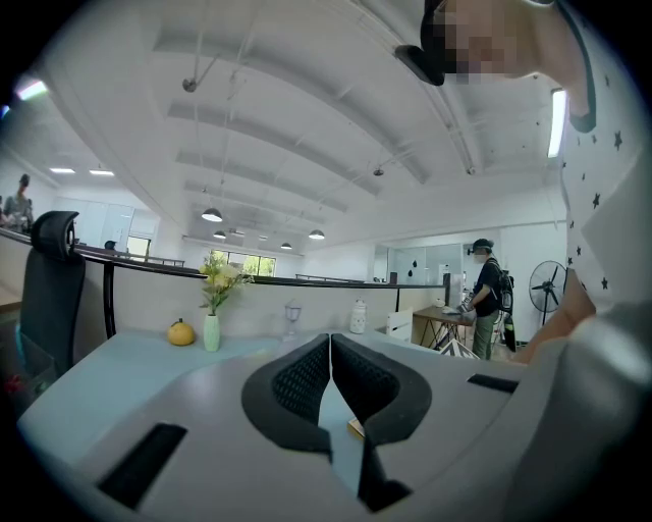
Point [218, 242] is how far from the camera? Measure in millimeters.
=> The camera is 5166 millimeters from point [218, 242].
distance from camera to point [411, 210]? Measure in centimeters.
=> That's 379.2 centimeters.
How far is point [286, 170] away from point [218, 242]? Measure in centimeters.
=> Roughly 379.4 centimeters.
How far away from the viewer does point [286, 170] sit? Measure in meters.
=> Point [286, 170] sits about 3.763 meters away.
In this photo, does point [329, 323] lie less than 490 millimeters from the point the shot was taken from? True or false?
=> False
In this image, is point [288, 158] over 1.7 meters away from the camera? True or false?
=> True
